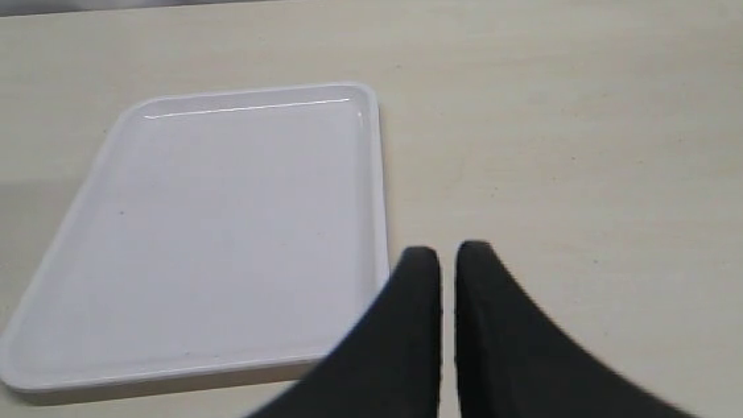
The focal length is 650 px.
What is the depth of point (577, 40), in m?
0.583
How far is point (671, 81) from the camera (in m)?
0.519
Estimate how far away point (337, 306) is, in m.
0.351
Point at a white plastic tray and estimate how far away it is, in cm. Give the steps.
Pixel: (221, 241)
Opposite edges: (49, 250), (383, 216)
Size in pixels = sqrt((383 - 49)^2 + (250 - 216)^2) = 336 px
Real size ≈ 19.6 cm
Depth = focal length * real size / size in pixels = 650 * 19.6 / 336 = 37.9 cm
